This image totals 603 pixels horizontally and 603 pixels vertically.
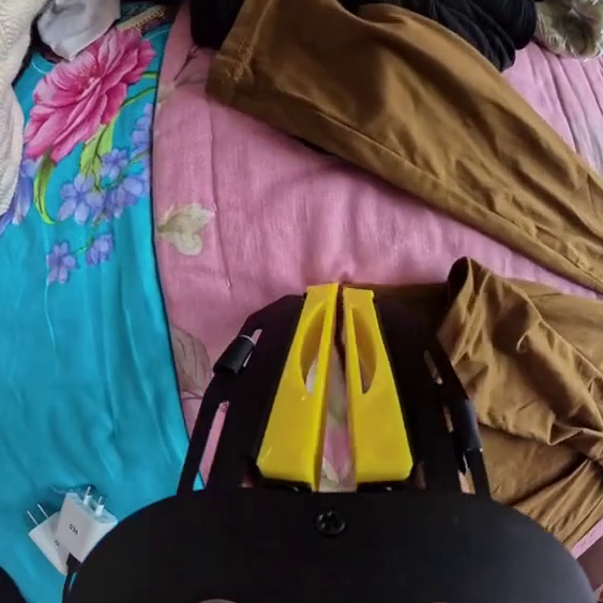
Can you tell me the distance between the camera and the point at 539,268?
0.636 ft

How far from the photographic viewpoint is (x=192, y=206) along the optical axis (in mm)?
177

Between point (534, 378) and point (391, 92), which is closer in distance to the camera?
point (391, 92)

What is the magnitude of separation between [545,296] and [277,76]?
0.249m

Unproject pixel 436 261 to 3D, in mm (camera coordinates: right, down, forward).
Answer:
(90, -26, 187)

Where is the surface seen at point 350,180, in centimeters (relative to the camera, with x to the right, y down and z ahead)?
(3.0, -7.7, 18.1)

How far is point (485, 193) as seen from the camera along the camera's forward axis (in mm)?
176

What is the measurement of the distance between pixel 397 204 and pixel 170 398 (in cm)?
19.7

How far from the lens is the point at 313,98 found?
0.150 metres

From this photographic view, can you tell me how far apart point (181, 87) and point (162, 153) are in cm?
5.2

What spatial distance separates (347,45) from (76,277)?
0.734 feet

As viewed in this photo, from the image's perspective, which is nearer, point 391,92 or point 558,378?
point 391,92

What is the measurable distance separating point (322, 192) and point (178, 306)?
0.115m

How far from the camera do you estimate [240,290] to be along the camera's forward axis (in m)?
0.183

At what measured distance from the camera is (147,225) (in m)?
0.177

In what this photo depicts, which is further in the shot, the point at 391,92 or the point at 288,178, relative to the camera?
the point at 288,178

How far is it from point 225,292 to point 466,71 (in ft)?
0.674

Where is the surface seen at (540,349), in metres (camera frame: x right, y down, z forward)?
(0.178, 0.039, 0.180)

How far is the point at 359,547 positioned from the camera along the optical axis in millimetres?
43

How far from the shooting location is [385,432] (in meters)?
0.068

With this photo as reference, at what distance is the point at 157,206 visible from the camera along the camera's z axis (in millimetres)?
177
